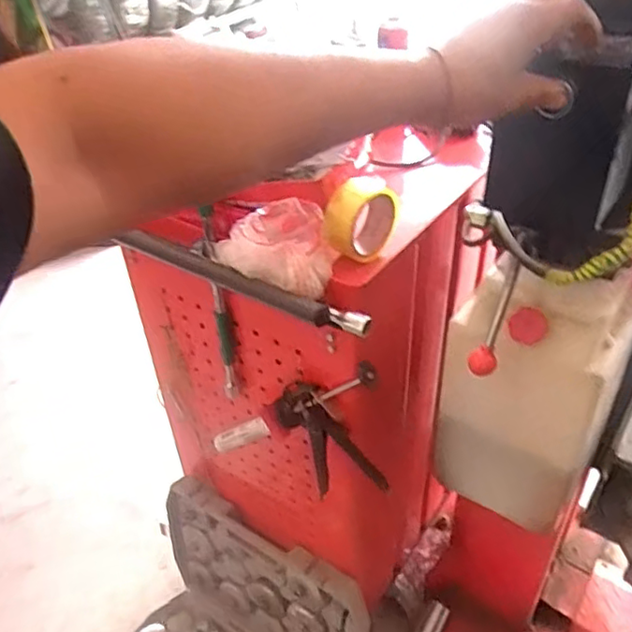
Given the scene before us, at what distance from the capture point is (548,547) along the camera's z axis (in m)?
1.315

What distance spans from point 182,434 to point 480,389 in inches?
25.80

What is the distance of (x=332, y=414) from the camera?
849 millimetres

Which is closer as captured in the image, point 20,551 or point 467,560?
point 467,560

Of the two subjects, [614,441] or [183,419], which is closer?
[614,441]

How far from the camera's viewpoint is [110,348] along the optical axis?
223.1cm

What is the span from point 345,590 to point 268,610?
0.961ft

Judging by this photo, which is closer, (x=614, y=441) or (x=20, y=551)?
(x=614, y=441)

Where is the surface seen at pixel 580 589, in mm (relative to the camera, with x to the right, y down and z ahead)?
(604, 626, 1408)

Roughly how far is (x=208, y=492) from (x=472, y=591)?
632 millimetres

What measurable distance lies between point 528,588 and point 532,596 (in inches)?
0.74

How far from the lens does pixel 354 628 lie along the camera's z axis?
3.707 ft

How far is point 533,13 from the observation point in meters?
0.404

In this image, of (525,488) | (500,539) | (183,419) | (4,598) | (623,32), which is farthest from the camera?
(4,598)

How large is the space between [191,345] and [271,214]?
370 millimetres

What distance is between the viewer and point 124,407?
2.194 meters

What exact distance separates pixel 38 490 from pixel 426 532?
1.099 metres

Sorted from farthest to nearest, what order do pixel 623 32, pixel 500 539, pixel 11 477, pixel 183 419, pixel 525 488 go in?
pixel 11 477
pixel 500 539
pixel 183 419
pixel 525 488
pixel 623 32

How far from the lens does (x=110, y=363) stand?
2.231m

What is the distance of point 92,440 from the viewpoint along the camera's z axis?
2241mm

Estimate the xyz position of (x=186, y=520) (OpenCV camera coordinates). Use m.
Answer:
(-0.278, 0.438, 1.310)

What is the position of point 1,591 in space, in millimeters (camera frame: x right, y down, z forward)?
(-778, 680, 1502)

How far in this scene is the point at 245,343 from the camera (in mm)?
898
